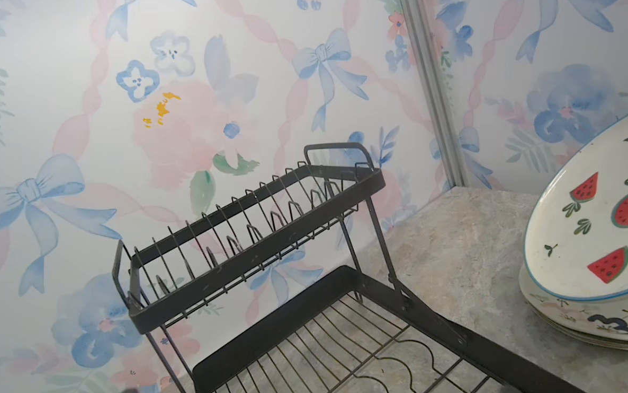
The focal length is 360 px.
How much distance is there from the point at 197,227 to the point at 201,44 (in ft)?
1.11

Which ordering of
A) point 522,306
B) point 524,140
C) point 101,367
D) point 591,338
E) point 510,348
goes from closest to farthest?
point 591,338 → point 510,348 → point 522,306 → point 101,367 → point 524,140

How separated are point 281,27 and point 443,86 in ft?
1.32

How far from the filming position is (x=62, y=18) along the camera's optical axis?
1.815ft

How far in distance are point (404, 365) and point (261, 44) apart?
1.870 feet

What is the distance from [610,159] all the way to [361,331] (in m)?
0.36

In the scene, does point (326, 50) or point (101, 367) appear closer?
point (101, 367)

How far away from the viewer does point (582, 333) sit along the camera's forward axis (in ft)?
1.23

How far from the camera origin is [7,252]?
54.0 cm

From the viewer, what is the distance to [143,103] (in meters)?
0.61

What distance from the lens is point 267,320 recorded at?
1.800 ft

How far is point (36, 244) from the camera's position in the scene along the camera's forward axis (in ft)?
1.82

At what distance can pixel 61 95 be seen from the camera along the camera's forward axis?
0.56 metres

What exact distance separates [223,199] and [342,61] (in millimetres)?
370

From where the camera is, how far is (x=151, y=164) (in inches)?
24.37

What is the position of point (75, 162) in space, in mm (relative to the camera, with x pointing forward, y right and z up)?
(571, -377, 51)

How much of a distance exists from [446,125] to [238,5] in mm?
534

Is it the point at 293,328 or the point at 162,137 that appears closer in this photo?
the point at 293,328

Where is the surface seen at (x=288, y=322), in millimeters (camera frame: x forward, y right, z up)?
(552, -40, -184)

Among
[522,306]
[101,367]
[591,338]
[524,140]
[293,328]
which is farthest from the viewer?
[524,140]

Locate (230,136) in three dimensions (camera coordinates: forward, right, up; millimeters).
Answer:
(674, -157, 104)

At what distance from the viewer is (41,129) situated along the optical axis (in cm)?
55.0

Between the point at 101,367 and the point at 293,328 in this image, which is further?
the point at 101,367
